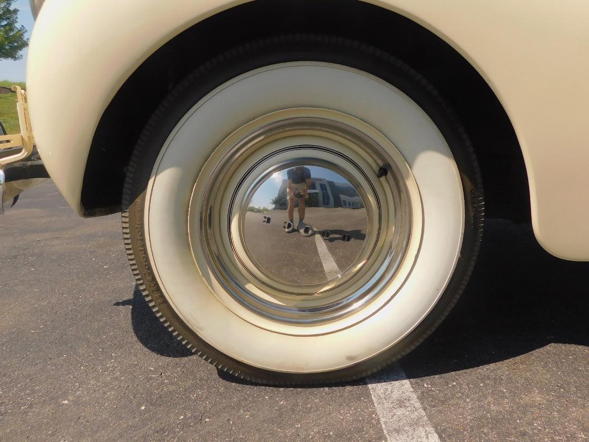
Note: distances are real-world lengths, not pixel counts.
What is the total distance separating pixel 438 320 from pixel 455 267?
16cm

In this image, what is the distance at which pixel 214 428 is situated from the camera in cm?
116

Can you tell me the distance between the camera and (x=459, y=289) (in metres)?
1.30

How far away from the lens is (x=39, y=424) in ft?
3.87

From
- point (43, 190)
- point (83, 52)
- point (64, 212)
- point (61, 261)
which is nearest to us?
point (83, 52)

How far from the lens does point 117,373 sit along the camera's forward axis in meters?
1.40

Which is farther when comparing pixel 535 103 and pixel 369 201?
pixel 369 201

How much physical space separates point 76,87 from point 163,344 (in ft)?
2.95

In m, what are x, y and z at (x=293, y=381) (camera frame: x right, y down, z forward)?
(0.00, 0.46, 1.30)

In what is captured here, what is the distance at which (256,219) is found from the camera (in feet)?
4.19

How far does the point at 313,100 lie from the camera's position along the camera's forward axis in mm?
1191

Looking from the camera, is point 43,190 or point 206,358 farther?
point 43,190

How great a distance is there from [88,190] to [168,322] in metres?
0.45

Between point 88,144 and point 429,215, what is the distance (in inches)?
36.3

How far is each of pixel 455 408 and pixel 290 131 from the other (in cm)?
87

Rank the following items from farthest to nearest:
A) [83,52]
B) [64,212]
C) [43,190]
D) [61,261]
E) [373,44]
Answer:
[43,190], [64,212], [61,261], [373,44], [83,52]

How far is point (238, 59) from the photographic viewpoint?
1166 mm

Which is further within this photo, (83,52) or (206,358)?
(206,358)

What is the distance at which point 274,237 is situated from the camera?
1284 mm

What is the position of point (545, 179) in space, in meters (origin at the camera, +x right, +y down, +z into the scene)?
(0.63, -0.10, 1.13)

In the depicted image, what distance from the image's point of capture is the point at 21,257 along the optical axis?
2547mm

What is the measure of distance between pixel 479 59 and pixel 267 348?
921 mm

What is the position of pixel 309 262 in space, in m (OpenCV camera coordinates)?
(0.04, 0.12, 1.30)
